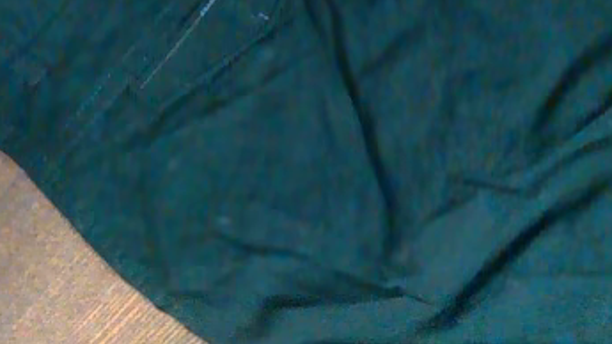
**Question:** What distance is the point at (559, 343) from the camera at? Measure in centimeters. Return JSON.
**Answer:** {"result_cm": 28.8}

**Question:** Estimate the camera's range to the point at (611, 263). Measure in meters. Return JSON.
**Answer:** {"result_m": 0.291}

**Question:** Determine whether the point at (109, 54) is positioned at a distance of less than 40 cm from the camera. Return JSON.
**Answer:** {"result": true}

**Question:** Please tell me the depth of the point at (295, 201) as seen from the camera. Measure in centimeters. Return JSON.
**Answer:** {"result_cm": 29.2}

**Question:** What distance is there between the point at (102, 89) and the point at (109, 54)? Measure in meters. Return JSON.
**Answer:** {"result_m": 0.018}

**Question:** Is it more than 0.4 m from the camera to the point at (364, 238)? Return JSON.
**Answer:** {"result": false}

